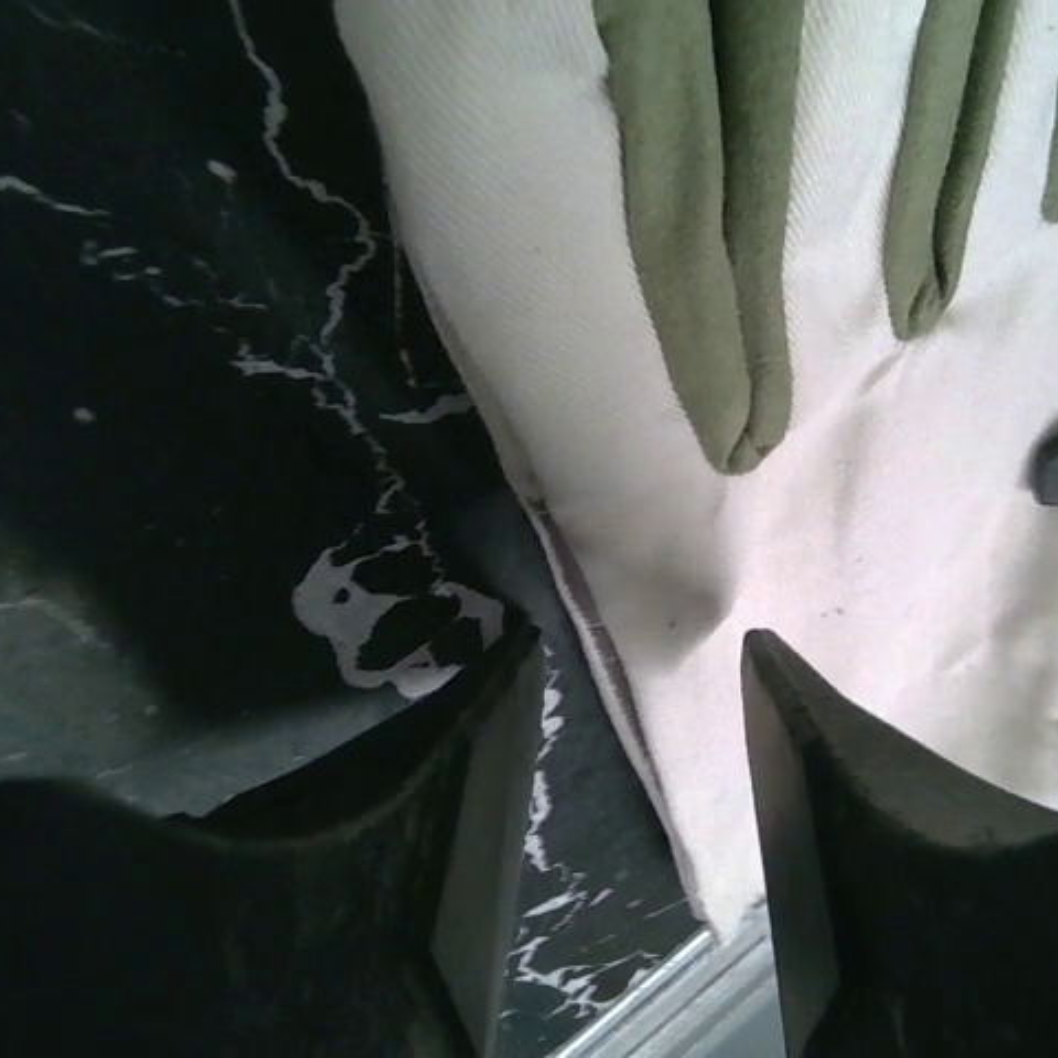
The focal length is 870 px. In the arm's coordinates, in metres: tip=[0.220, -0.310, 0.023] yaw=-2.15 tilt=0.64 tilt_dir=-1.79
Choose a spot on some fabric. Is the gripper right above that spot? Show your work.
Fabric: at (973, 611)
Spot straight below the gripper: (640, 645)
Gap right in the picture ≈ 0.091 m
Gap up in the picture ≈ -0.034 m (measured in the arm's xy plane; from this camera angle, the point appears above the landing spot)
Picture right, in the arm's axes = (cos(yaw), sin(yaw)) = (cos(-2.15), sin(-2.15)) = (-0.547, -0.837)
Picture up, in the arm's axes = (-sin(yaw), cos(yaw)) = (0.837, -0.547)
Move = gap right * picture right + gap up * picture up = 0.091 * (-0.547, -0.837) + (-0.034) * (0.837, -0.547) = (-0.078, -0.058) m
New position = tip + move = (0.220, -0.310) + (-0.078, -0.058) = (0.142, -0.368) m
Length of the move = sqrt((-0.078)^2 + (-0.058)^2) = 0.097 m
Lined up (within 0.02 m)? 0.097 >= 0.02, so no
